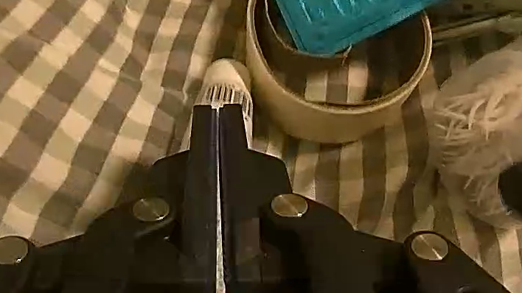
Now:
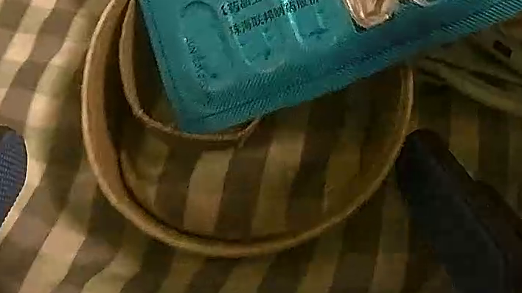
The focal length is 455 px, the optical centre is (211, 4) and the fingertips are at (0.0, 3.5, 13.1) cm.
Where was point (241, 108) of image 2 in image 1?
[343, 40]
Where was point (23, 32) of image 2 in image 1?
[169, 17]
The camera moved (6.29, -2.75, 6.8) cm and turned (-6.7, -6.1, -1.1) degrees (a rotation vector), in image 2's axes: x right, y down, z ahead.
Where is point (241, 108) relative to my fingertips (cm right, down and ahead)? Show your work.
Same point in image 1: (343, 40)
Lens distortion: small
With the camera's turn undone = (343, 40) rotated by (6.7, 6.1, 1.1) degrees = (397, -10)
Parallax in x = 397 − 241 = 156 px
Pixels from centre = 397 − 211 = 186 px
Depth = (focal length × move right − pixels from centre × move ahead) ÷ parallax = (455 × 6.29 − 186 × 6.8) ÷ 156 = (2861.95 − 1264.8) ÷ 156 = 1597.15 ÷ 156 = 10.2 cm
Right of the camera = (x − centre x) × depth ÷ focal length = (241 − 211) × 10.2 ÷ 455 = 0.7 cm
Down from the camera = (y − centre y) × depth ÷ focal length = (108 − 4) × 10.2 ÷ 455 = 2.3 cm
Offset = (right, down, depth) − fingertips = (0.7, 2.3, 10.2) − (0.0, 3.5, 13.1) = (0.7, -1.2, -2.9) cm
If I closed now, would that point be between the fingertips? maybe
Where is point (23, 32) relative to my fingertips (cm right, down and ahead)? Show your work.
Same point in image 1: (169, 17)
Lens distortion: significant, but it mostly cancels in the depth
With the camera's turn undone = (169, 17) rotated by (6.7, 6.1, 1.1) degrees = (218, -37)
Parallax in x = 218 − 23 = 195 px
Pixels from centre = 218 − 211 = 7 px
Depth = (focal length × move right − pixels from centre × move ahead) ÷ parallax = (455 × 6.29 − 7 × 6.8) ÷ 195 = (2861.95 − 47.6) ÷ 195 = 2814.35 ÷ 195 = 14.4 cm
Right of the camera ≈ -6.4 cm
Down from the camera ≈ 0.9 cm
Offset = (right, down, depth) − fingertips = (-6.4, 0.9, 14.4) − (0.0, 3.5, 13.1) = (-6.4, -2.6, 1.3) cm
If I closed now, would that point be between the fingertips? no
